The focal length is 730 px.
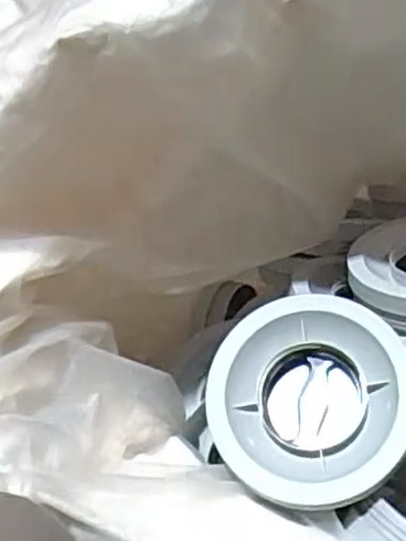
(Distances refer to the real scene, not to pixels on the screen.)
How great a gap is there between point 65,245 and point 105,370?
0.302 feet

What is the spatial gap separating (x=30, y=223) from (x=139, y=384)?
0.440 ft

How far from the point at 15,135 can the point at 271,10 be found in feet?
0.52

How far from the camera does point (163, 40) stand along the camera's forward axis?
388mm

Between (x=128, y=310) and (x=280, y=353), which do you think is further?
(x=128, y=310)

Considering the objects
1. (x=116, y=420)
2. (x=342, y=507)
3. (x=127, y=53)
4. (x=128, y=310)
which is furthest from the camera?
(x=128, y=310)

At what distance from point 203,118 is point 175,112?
0.071 ft

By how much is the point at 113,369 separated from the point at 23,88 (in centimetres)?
20.1

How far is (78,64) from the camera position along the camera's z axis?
1.290ft

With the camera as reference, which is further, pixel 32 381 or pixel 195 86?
pixel 32 381

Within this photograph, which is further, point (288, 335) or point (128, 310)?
point (128, 310)

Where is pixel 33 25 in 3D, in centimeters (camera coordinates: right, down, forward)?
(-9.2, -13.4, 40.1)

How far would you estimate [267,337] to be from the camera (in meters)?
0.48

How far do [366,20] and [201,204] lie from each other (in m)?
0.17

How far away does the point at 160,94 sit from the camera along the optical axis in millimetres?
423

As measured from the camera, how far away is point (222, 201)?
0.51 m

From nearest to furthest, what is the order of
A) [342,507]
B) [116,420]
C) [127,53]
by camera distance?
[127,53] < [342,507] < [116,420]

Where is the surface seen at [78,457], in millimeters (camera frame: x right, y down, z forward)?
(-76, 116, 472)

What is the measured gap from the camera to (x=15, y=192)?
0.46 m

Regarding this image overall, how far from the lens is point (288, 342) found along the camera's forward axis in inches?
18.91

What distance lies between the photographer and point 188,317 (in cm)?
67.0

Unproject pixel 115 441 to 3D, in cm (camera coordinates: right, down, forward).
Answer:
(-5.9, 11.6, 51.4)

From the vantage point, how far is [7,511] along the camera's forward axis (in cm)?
36.8
